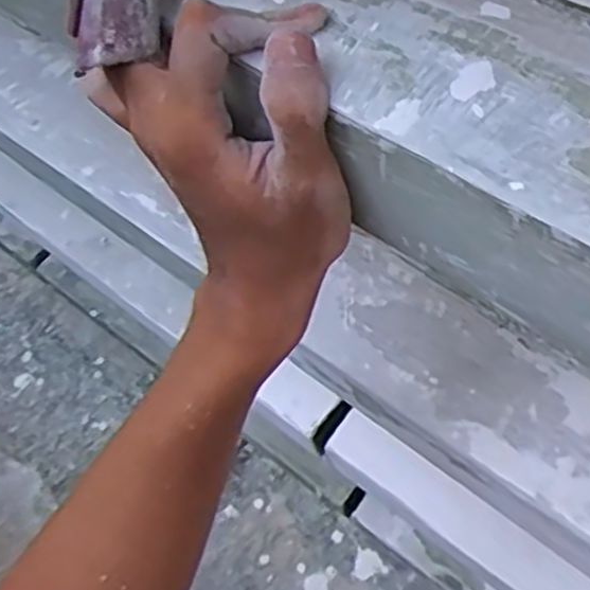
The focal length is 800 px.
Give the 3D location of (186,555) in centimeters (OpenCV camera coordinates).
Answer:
(-4.4, 11.0, 38.0)

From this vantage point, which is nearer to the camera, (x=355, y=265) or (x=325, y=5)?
(x=325, y=5)

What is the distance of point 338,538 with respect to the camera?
153.6 centimetres

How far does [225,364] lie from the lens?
33.4 centimetres

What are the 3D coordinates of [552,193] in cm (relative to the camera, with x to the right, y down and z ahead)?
(7.8, -3.0, 23.2)

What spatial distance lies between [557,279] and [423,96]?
7.5cm

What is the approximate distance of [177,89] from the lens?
28.0 cm

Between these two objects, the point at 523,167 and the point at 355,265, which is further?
the point at 355,265

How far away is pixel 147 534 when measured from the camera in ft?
1.189

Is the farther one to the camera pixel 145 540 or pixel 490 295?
pixel 145 540

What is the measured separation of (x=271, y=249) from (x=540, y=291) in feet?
0.325

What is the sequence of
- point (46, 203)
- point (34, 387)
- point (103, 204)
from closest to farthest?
point (103, 204)
point (46, 203)
point (34, 387)

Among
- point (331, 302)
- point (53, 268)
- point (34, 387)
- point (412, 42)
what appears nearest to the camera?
point (412, 42)

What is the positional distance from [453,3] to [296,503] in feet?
4.514

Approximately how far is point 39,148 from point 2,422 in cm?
120.4

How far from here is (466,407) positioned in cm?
49.8

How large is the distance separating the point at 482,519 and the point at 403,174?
56.6 centimetres

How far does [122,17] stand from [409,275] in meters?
0.316

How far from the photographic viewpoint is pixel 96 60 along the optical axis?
0.284m

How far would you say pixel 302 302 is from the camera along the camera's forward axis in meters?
0.324

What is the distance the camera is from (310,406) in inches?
32.49

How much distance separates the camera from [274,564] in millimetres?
1530

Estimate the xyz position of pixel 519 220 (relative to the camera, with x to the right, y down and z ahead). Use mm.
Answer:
(69, -23, 239)
